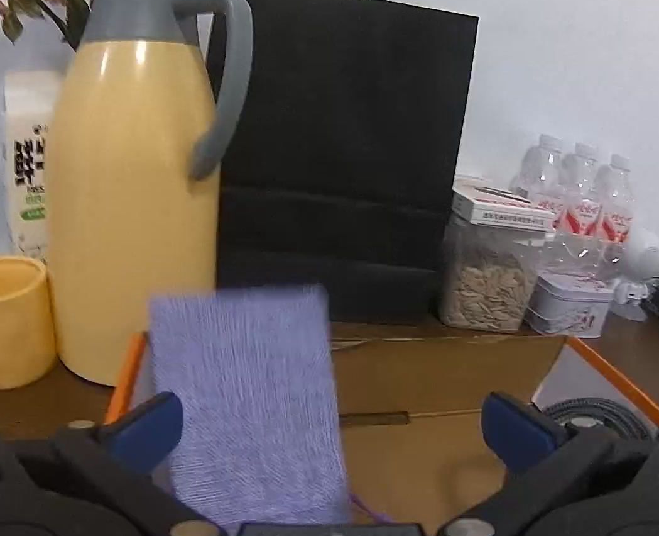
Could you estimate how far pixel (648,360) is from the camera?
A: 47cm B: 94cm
A
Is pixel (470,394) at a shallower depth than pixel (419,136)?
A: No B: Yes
B
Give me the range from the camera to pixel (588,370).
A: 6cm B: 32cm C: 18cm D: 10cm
B
